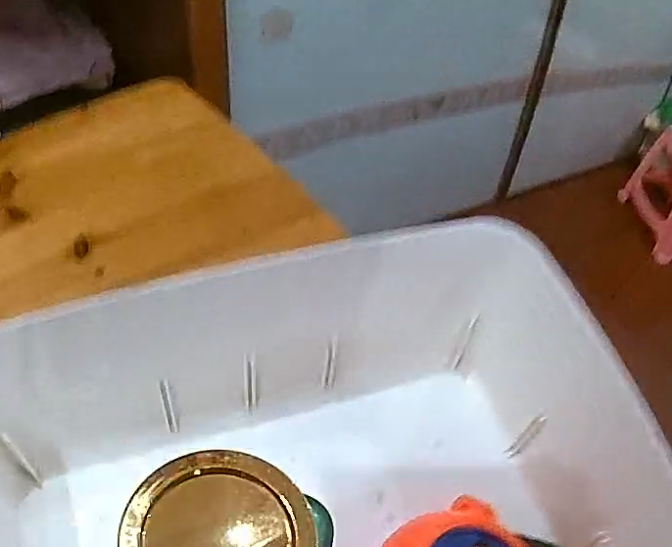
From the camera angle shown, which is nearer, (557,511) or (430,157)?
(557,511)

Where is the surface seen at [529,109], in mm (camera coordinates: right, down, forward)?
(460, -401, 1341)

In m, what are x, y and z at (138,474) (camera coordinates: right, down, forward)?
(-0.087, 0.088, 0.246)

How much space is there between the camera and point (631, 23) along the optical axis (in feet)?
4.38

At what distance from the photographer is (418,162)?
1.24 metres

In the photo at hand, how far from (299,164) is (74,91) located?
0.41m

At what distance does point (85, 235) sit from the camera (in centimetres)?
35.2

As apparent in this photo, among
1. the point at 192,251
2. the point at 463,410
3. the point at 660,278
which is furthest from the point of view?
the point at 660,278

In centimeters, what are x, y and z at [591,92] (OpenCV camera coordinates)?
(67.5, -50.2, 144.1)

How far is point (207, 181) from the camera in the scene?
0.40m

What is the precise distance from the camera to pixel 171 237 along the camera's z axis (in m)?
0.36

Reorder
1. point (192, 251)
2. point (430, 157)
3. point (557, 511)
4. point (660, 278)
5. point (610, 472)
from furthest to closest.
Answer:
point (660, 278), point (430, 157), point (192, 251), point (557, 511), point (610, 472)

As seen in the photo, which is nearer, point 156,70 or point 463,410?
point 463,410

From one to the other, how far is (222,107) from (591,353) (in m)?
0.73

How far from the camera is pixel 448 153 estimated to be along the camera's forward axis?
127.7cm

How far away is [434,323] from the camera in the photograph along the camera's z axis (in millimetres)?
283

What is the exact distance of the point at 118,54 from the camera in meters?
0.98

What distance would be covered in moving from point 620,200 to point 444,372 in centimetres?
160.8

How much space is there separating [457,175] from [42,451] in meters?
1.23

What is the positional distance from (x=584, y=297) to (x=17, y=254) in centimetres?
127.9

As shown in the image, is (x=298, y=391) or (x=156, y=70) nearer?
(x=298, y=391)

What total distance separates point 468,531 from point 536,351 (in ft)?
0.28

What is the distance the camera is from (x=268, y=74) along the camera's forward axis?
0.88 m
